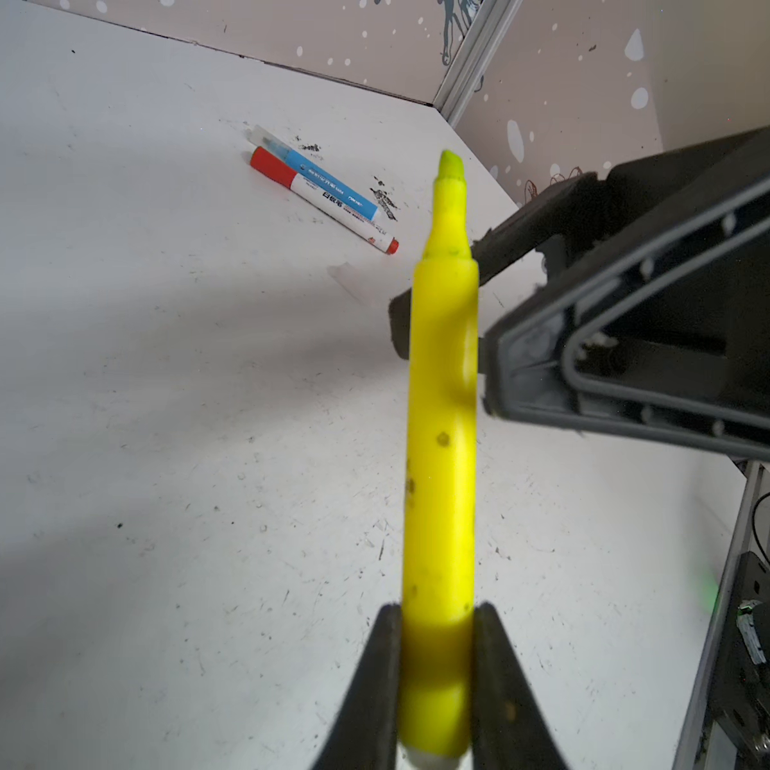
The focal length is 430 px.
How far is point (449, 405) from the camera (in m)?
0.091
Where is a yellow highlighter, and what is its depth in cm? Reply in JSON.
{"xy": [439, 501], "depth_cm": 8.8}
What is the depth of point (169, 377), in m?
0.243
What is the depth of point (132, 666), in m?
0.172
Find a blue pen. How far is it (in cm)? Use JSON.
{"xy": [259, 135], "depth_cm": 40.9}
